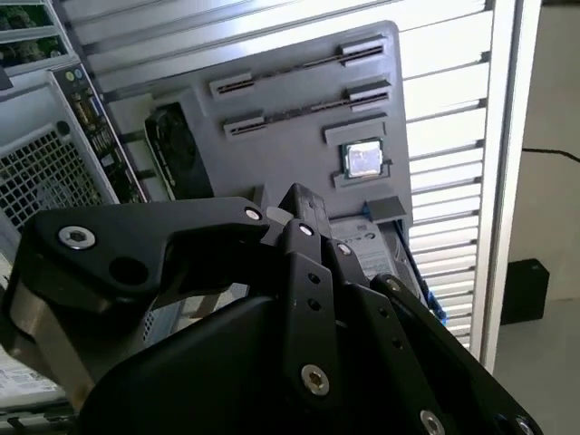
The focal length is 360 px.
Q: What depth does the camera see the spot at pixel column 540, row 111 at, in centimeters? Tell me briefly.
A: I'd say 114 cm.
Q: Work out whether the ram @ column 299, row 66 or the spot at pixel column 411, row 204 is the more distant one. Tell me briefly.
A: The spot at pixel column 411, row 204 is farther.
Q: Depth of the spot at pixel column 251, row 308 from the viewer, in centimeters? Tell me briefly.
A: Around 8 cm.
